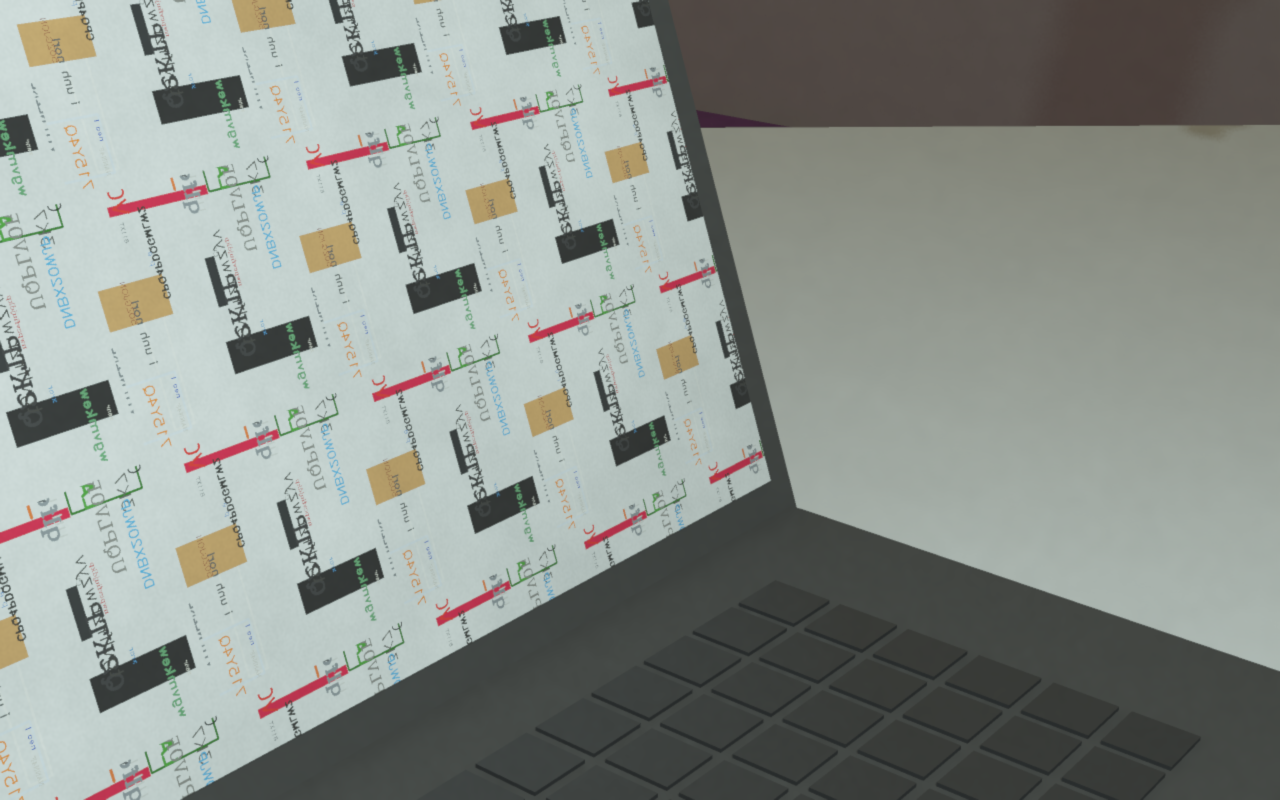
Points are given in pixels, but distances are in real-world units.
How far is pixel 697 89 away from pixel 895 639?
3476 mm

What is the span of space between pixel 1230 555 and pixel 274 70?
296mm

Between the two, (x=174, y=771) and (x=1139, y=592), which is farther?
(x=1139, y=592)

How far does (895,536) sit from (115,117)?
25.5 cm

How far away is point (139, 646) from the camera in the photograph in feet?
1.171

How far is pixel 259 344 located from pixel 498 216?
7.8 centimetres

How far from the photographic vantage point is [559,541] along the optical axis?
446mm

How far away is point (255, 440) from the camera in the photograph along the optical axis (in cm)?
38.2

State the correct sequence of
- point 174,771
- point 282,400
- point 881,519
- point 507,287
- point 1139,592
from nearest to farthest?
point 174,771 → point 282,400 → point 507,287 → point 1139,592 → point 881,519

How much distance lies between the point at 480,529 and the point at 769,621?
0.247 ft

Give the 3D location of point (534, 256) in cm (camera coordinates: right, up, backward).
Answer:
(-2.5, 3.4, -45.0)

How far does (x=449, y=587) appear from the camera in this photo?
1.372 feet

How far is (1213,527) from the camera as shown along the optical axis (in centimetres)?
54.3

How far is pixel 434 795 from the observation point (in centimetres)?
37.9

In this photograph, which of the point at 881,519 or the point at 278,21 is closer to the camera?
the point at 278,21

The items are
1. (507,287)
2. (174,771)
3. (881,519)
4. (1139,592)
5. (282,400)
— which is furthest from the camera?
(881,519)

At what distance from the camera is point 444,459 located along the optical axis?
421 millimetres

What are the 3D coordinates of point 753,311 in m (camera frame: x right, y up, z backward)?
(0.042, 0.033, -0.706)

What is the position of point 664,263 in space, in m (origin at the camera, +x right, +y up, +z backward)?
(0.006, 0.035, -0.486)

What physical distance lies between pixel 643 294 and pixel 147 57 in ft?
0.492

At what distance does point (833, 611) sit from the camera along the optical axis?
1.504 feet

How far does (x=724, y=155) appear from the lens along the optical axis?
924 millimetres
